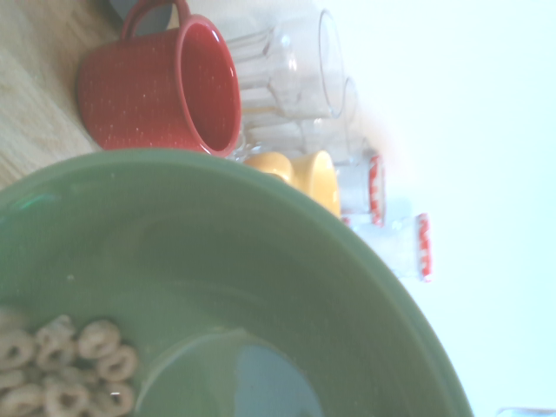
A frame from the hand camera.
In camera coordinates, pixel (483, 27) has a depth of 50.6 centimeters.
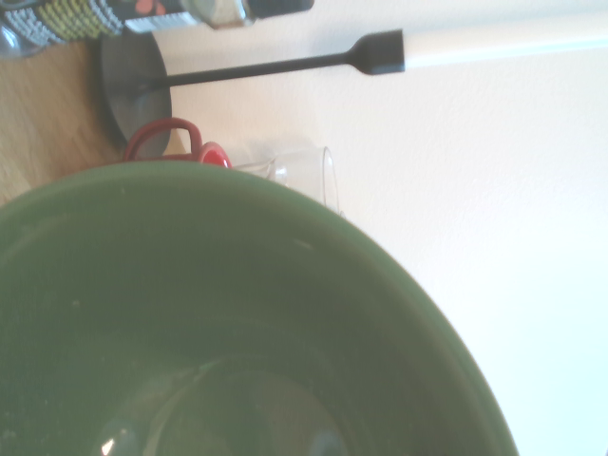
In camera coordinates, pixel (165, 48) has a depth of 51.0 centimeters.
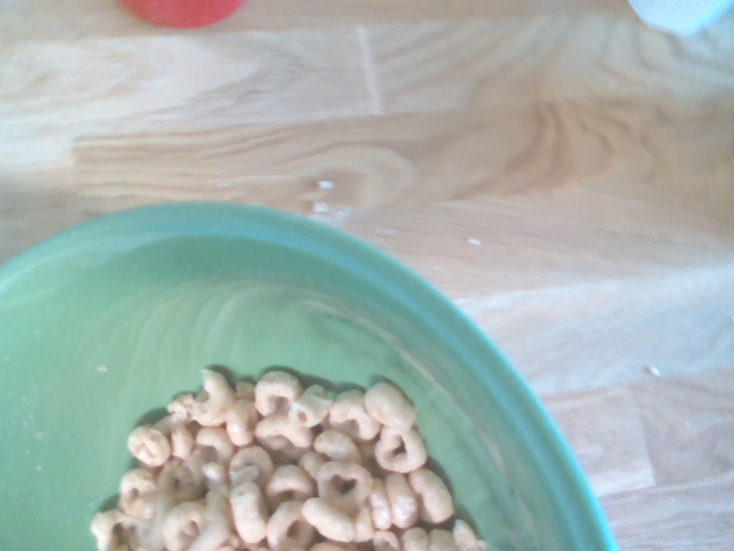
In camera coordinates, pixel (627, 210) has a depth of 35.9 centimeters.
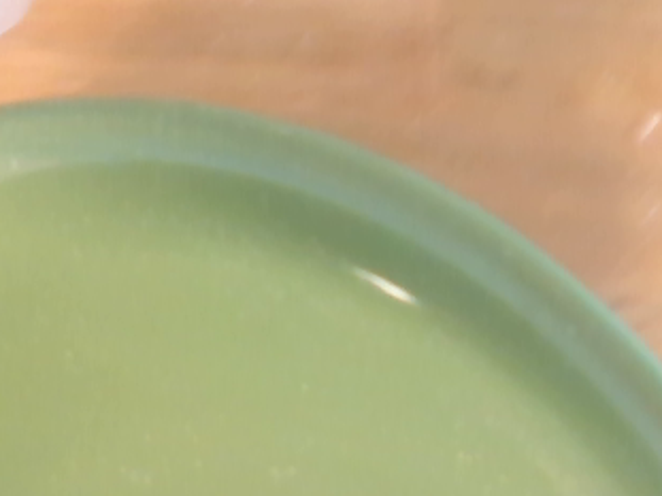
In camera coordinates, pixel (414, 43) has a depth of 32.6 centimeters.
